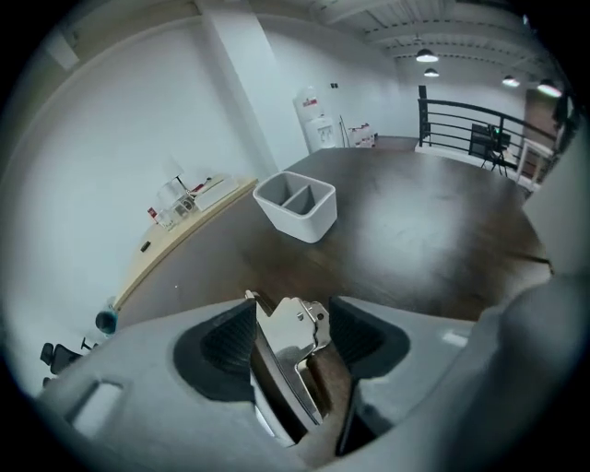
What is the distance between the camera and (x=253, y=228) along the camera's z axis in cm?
31.9

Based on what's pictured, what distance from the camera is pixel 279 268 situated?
0.707ft

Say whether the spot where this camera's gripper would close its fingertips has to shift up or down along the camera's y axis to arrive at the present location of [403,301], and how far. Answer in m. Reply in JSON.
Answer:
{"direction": "down", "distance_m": 0.025}

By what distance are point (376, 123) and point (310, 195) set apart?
4.222 meters

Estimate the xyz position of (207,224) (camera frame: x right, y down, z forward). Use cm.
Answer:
(-30.7, -2.6, 45.2)

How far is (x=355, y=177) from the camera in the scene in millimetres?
340

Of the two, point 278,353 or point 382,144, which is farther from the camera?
point 382,144

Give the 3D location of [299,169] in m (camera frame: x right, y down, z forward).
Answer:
(0.018, -0.241, 0.510)

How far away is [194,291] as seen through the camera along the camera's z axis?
0.232 meters

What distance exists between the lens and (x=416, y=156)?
331 mm

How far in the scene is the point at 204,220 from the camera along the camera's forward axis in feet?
1.761

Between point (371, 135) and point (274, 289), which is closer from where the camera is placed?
point (274, 289)

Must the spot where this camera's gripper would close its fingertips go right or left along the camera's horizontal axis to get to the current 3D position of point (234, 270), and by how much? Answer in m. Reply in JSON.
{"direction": "left", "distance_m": 0.117}

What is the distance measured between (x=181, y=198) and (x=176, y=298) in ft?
2.687

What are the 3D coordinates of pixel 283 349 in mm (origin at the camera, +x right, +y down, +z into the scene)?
(-11, 123, 120)

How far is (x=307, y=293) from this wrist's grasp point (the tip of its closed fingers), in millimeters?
69

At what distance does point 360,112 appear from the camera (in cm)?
226.6

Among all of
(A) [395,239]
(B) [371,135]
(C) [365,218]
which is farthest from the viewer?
(B) [371,135]

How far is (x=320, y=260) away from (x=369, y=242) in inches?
3.08

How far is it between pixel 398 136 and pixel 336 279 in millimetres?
4603

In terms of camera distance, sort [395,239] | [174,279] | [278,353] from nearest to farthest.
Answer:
[278,353], [395,239], [174,279]

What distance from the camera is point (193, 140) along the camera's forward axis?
101.1 centimetres

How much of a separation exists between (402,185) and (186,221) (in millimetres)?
812

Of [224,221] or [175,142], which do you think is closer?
[224,221]

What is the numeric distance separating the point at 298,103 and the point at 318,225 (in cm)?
205.8

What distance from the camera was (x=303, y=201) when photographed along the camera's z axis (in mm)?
256

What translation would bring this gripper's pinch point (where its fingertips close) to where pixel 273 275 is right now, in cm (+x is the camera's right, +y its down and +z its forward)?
(-4.0, 1.4, 10.0)
